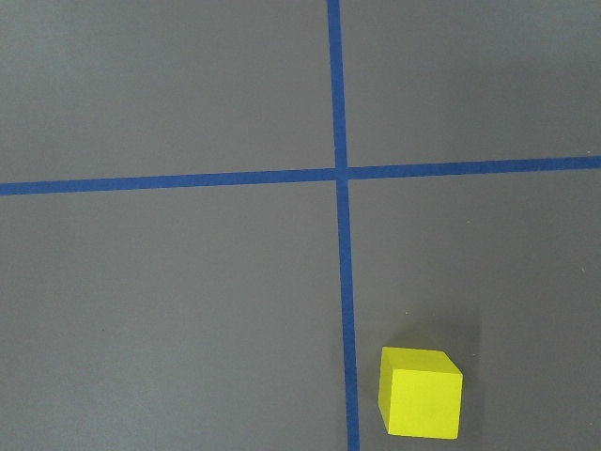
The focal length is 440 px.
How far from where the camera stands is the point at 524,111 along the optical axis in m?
0.35

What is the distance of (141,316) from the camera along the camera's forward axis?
1.218 ft

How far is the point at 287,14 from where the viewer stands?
0.35 metres

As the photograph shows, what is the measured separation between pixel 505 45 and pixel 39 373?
0.48 metres

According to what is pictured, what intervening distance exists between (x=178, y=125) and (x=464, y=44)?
242mm

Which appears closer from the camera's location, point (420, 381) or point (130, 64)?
point (420, 381)

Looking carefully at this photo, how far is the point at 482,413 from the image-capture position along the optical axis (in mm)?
368

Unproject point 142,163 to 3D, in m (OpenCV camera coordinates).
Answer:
(-0.132, -0.054, 0.364)

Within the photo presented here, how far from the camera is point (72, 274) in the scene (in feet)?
1.22

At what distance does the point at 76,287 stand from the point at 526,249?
0.38 metres

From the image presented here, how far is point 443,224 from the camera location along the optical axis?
1.181 ft

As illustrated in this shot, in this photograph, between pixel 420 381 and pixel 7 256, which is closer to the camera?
pixel 420 381

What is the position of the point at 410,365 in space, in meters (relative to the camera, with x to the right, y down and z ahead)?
(0.084, 0.104, 0.330)

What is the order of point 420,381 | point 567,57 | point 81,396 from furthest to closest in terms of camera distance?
point 81,396
point 567,57
point 420,381

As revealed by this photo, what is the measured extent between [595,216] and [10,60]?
1.647ft

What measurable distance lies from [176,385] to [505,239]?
304 millimetres

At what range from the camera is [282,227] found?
36.4 centimetres

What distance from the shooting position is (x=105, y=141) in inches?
14.33

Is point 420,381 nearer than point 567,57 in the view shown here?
Yes

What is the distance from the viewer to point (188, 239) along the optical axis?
0.37 meters

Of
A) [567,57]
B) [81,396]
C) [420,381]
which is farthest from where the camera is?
[81,396]

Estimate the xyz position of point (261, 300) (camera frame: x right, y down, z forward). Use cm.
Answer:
(-3.3, 6.1, 36.8)
